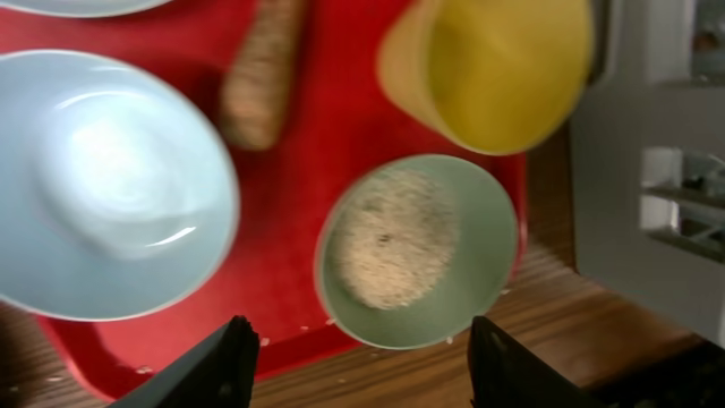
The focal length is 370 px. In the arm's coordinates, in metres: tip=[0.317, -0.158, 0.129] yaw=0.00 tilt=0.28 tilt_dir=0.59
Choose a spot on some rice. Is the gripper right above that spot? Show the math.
Rice: at (397, 231)
Spot straight below the gripper: (309, 194)
Error right in the image ≈ 0.053 m
Error up in the image ≈ -0.025 m
Image right, in the arm's axes = (cos(yaw), sin(yaw)) = (cos(0.00), sin(0.00)) = (1.000, 0.000)
Image up, in the arm's axes = (-sin(yaw), cos(yaw)) = (0.000, 1.000)
Move = error right × image right + error up × image up = 0.053 × (1.000, 0.000) + (-0.025) × (0.000, 1.000) = (0.053, -0.025) m
New position = tip + move = (0.317, -0.158) + (0.053, -0.025) = (0.370, -0.183) m
Distance to move = √(0.053² + (-0.025)²) = 0.059 m
Lined up (within 0.02 m)? 0.059 ≥ 0.02, so no
